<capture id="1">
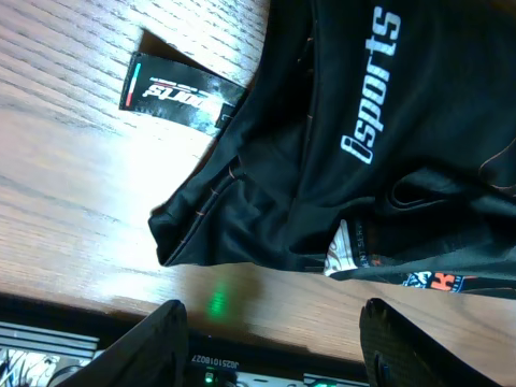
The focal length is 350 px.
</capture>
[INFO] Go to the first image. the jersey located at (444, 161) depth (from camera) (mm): 152
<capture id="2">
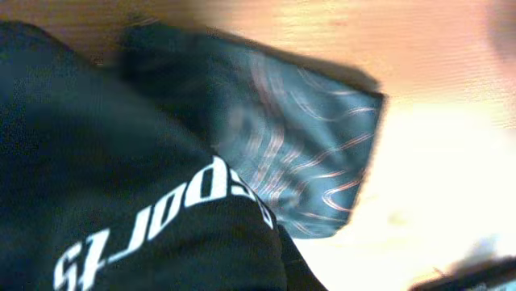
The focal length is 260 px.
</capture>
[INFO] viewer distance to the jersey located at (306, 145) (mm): 214
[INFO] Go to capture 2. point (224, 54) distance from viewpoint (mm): 172
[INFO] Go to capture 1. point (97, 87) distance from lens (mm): 154
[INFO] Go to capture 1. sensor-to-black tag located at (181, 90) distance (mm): 151
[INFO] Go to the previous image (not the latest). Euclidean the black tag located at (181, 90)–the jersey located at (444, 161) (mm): 120
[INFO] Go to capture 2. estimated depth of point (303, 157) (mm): 218
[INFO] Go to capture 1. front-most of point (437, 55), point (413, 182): point (437, 55)
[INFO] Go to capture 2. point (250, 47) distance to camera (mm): 178
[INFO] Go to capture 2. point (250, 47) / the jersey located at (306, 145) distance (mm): 88
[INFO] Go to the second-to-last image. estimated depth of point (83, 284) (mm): 272
